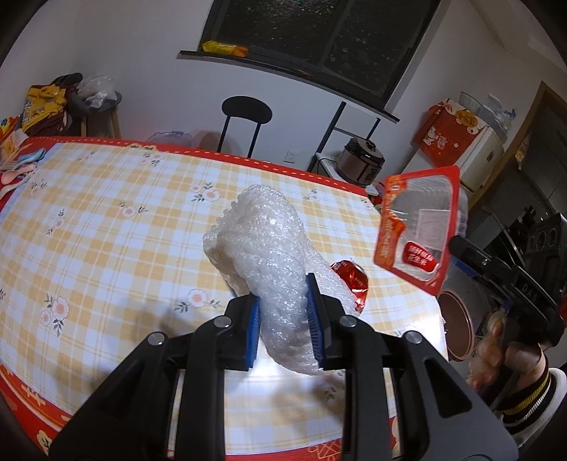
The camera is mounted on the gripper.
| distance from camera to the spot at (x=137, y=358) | 0.052 m. |
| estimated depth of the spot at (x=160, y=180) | 0.418 m. |
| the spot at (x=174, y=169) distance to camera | 0.458 m. |
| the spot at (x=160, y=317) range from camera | 0.251 m. |
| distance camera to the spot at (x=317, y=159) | 1.527 m. |
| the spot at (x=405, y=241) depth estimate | 0.219 m. |
